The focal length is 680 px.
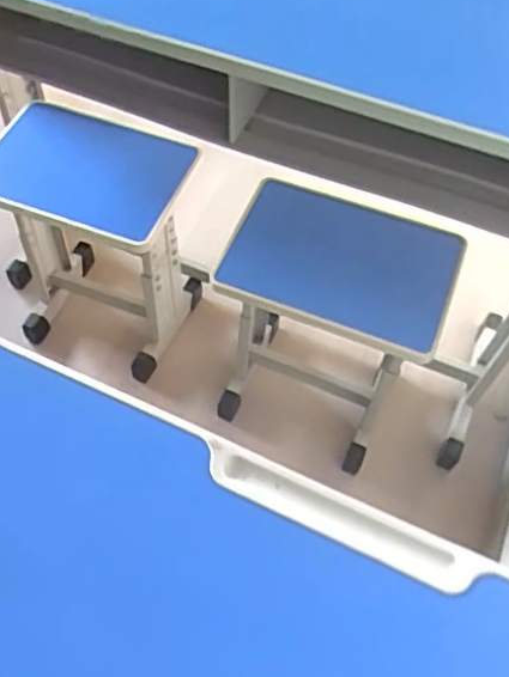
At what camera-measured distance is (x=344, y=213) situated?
1.077 metres

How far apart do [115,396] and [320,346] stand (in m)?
0.912

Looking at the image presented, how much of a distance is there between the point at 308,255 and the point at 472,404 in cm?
44.4

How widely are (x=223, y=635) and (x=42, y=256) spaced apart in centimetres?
98.6

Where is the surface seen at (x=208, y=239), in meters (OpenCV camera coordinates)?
(-0.127, -0.272, 1.856)

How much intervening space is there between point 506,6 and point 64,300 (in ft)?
3.177

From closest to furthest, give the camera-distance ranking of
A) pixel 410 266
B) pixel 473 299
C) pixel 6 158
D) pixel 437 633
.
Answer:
pixel 437 633, pixel 410 266, pixel 6 158, pixel 473 299

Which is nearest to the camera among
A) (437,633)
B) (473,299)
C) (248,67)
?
(437,633)

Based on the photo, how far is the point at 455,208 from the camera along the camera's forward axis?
0.880 m

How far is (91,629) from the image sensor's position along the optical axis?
49.9 cm

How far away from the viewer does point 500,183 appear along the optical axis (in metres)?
0.820

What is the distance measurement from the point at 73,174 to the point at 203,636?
3.140 feet

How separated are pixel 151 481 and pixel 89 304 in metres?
0.959

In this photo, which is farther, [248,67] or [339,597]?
[248,67]

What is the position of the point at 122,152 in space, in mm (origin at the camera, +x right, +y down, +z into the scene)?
(-238, -336, 1201)

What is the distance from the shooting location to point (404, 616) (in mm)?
479

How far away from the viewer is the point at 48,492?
518 mm

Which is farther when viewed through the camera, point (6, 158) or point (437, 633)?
point (6, 158)

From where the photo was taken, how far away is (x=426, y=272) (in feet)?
3.596

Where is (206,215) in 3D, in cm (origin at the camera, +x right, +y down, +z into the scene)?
(-13.0, -33.0, 180.8)

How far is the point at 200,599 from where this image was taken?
50.4cm

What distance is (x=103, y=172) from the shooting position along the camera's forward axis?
4.055 ft

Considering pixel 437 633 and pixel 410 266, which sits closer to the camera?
pixel 437 633
